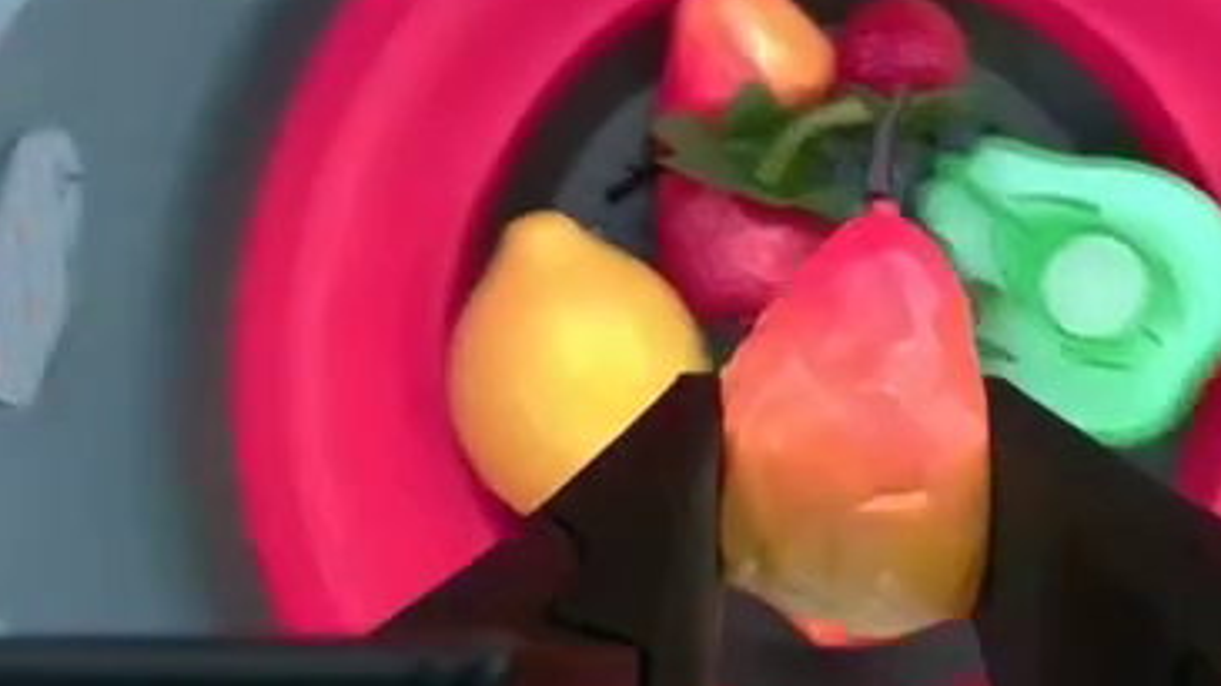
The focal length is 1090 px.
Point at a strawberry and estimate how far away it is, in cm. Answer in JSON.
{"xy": [747, 245], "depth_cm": 18.3}
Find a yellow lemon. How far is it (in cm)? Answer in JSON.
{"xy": [563, 356], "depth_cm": 17.2}
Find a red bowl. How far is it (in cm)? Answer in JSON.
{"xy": [339, 299], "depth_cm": 16.0}
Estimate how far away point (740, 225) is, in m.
0.183
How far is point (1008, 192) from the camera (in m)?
0.199
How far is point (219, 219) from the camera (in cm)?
13.7
